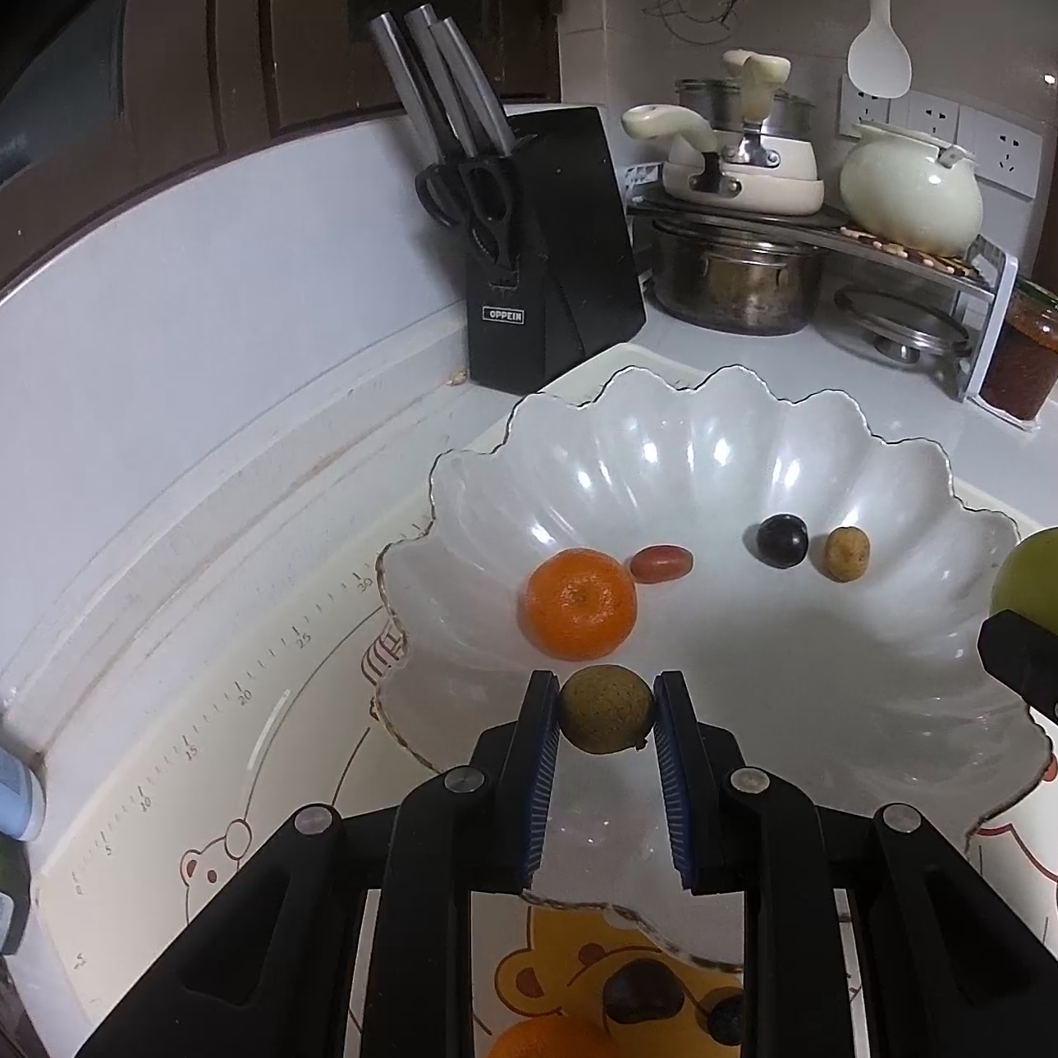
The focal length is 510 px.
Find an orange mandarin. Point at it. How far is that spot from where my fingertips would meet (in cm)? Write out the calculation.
Where the fingertips would meet: pixel (604, 689), depth: about 13.1 cm
Orange mandarin: pixel (581, 604), depth: about 20.4 cm
Forward = object depth - fingertip depth = 20.4 - 13.1 = 7.3 cm
Right of the fingertips: about -0.9 cm
Down from the fingertips: about -1.6 cm
Distance = sqrt(forward^2 + right^2 + down^2) = sqrt(7.3^2 + (-0.9)^2 + (-1.6)^2) = 7.5 cm
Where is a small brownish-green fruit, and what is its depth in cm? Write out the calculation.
Location: (606, 708)
Opposite edges: (606, 664), (606, 754)
Size in pixels = 754 - 664 = 90 px
Actual size: about 2.1 cm
Distance from the camera = focal length * actual size / size in pixels = 510 * 2.1 / 90 = 11.9 cm
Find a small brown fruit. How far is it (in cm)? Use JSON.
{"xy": [848, 552], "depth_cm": 23.6}
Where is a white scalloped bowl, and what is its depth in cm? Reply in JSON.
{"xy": [776, 428], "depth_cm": 27.5}
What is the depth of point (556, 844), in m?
0.14
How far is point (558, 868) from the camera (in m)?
0.12
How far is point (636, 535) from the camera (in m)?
0.27
